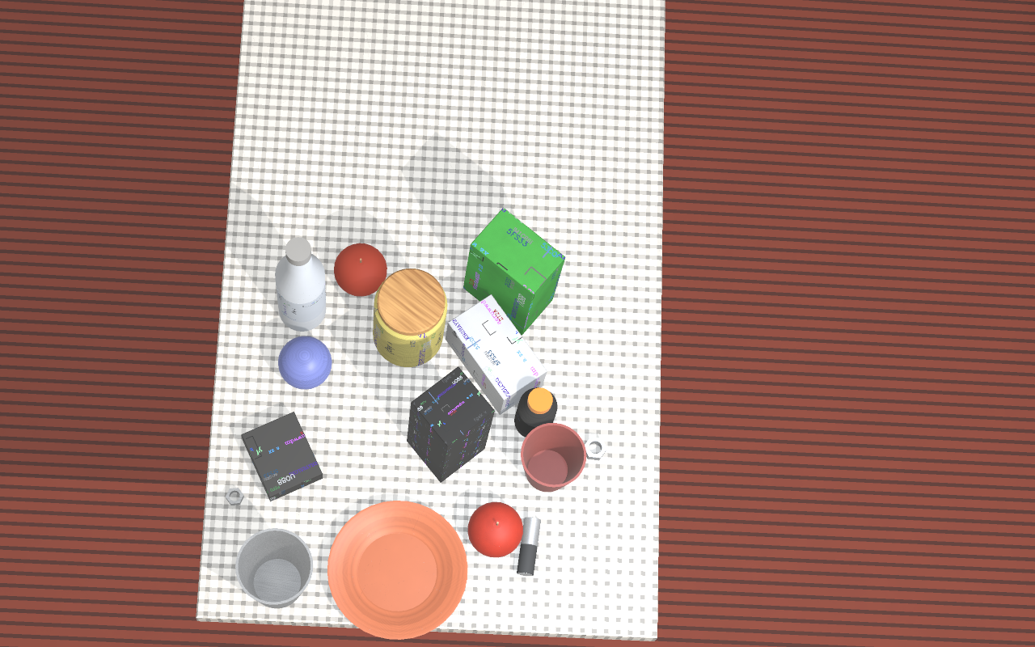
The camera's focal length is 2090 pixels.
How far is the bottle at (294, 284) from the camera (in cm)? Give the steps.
Actual size ≈ 5.8 cm
Opposite edges: (276, 285), (324, 283)
Size in pixels = √((324 - 276)² + (285 - 283)²) = 48 px
Distance = focal length · actual size / size in pixels = 2090 · 5.8 / 48 = 252.5 cm
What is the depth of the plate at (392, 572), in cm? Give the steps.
Actual size ≈ 16.9 cm
Opposite edges: (335, 601), (459, 539)
Size in pixels = √((459 - 335)² + (601 - 539)²) = 139 px
Distance = focal length · actual size / size in pixels = 2090 · 16.9 / 139 = 254.1 cm
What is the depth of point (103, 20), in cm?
349.6
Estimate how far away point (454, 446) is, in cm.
245.3
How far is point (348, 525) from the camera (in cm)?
255.9
